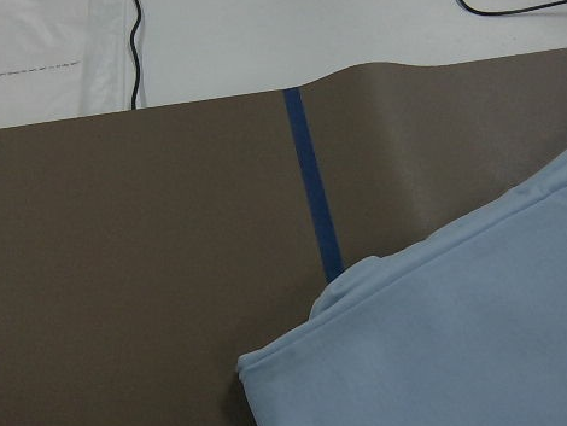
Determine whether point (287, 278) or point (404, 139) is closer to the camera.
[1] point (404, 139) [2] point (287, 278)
2
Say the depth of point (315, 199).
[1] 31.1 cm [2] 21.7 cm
1
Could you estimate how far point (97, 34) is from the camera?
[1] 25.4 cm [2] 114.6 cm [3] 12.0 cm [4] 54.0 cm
4
